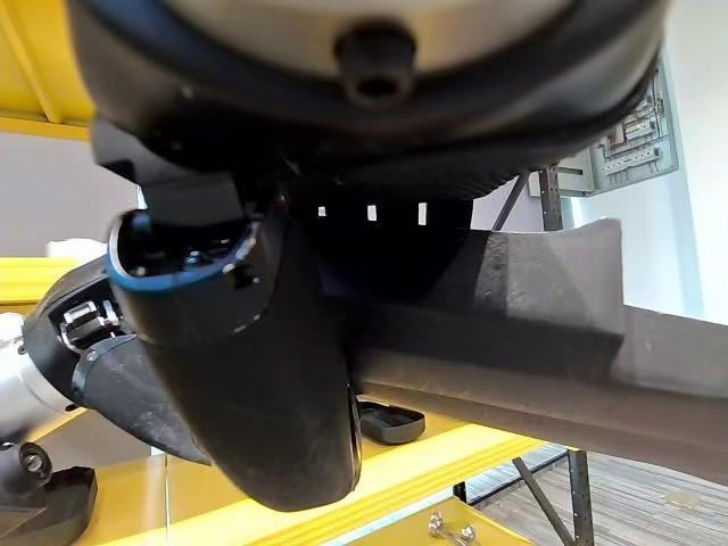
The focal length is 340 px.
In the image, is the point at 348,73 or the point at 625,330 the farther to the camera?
the point at 625,330

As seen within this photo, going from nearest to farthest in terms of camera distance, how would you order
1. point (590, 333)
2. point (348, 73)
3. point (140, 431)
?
1. point (348, 73)
2. point (590, 333)
3. point (140, 431)

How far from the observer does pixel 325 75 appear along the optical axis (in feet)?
0.15

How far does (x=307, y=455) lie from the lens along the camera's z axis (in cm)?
7.3

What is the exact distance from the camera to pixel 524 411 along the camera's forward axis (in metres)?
0.08

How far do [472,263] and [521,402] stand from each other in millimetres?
34

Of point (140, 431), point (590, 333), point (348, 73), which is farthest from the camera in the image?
point (140, 431)

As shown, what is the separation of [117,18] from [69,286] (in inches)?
6.43

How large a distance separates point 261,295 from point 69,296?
152 mm

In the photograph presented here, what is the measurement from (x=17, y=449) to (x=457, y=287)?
0.683ft

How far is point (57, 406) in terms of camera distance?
16.3 cm

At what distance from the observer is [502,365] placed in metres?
0.07

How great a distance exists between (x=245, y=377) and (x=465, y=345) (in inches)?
1.80

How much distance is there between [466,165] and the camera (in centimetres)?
6.0

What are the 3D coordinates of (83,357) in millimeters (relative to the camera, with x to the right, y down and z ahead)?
(-123, 32, 151)

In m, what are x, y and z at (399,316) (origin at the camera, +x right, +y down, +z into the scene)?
(0.008, 0.007, 0.075)

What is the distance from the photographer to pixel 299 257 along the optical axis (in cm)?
6.2

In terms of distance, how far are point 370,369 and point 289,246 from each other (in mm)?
36

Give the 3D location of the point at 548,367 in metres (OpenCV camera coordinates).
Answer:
(0.040, 0.018, 0.073)

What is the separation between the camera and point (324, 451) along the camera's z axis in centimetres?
7.5

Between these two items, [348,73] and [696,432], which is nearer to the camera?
[348,73]

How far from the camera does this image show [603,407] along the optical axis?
0.246ft

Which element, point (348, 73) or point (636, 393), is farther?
point (636, 393)
